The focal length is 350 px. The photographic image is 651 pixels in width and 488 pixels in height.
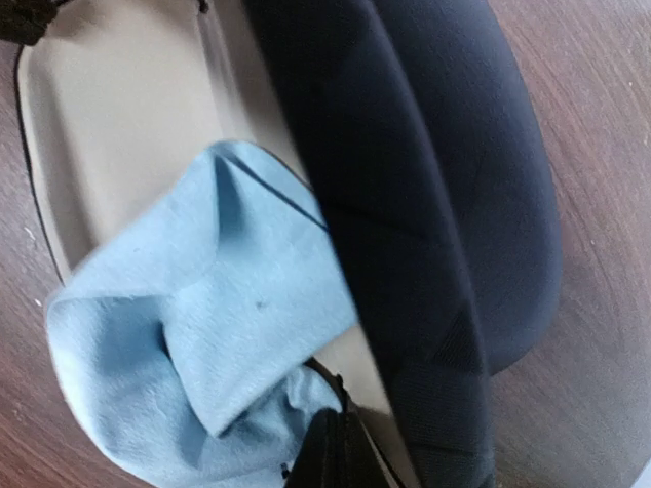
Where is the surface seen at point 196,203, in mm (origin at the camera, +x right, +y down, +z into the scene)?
(-28, -9, 72)

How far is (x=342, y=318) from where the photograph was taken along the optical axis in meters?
0.082

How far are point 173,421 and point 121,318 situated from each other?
0.029 meters

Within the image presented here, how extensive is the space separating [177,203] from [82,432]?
100 mm

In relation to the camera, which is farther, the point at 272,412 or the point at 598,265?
the point at 598,265

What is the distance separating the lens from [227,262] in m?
0.083

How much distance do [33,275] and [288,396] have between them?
93mm

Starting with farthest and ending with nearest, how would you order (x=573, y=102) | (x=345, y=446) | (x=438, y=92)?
(x=573, y=102) → (x=438, y=92) → (x=345, y=446)

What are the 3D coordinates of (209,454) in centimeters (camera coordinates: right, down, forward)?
(-3.0, 5.4, 7.5)

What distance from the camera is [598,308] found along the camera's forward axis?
14.3 cm

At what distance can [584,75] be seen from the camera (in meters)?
0.130

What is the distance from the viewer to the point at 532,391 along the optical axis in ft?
0.445

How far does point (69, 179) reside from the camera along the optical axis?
0.081 metres

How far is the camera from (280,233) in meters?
0.083

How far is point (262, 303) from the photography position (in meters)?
0.083

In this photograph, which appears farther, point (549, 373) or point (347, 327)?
point (549, 373)

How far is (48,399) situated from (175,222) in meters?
0.095

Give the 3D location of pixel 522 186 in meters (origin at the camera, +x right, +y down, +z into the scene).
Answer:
(0.074, -0.022, 0.116)

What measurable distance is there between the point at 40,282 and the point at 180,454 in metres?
0.072

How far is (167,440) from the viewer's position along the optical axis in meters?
0.071

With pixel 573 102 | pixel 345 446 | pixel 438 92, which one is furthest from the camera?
pixel 573 102

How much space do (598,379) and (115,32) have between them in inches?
10.80

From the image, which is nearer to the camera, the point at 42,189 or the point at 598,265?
the point at 42,189
